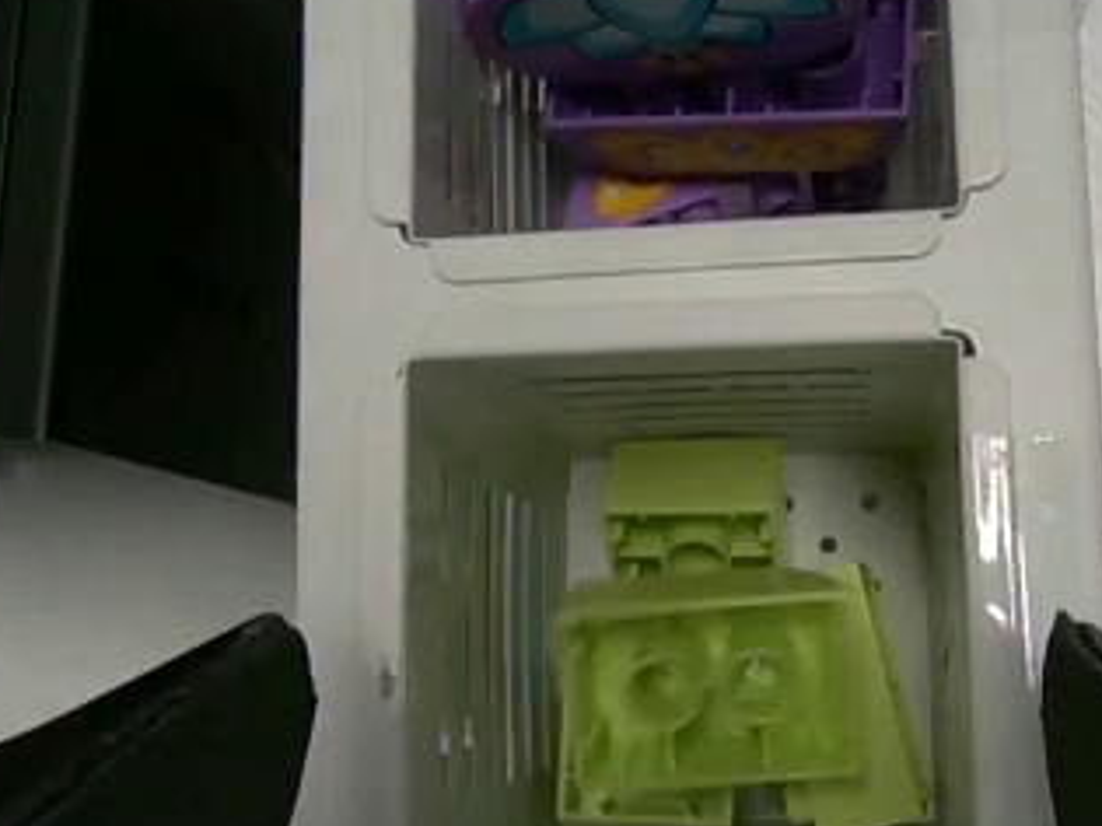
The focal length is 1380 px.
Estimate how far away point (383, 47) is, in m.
0.190
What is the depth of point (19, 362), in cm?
19.0
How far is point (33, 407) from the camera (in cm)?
18.9
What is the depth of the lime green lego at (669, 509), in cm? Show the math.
Actual size ≈ 3.2 cm
Edge pixels: (606, 509), (781, 509)
Size in pixels = 781 − 606 = 175 px
Distance from the camera = focal length × actual size / size in pixels = 1380 × 3.2 / 175 = 25.2 cm
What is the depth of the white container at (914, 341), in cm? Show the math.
Actual size ≈ 10.5 cm
Edge pixels: (306, 329), (1093, 329)
Size in pixels = 1093 − 306 = 787 px
Distance from the camera = focal length × actual size / size in pixels = 1380 × 10.5 / 787 = 18.4 cm
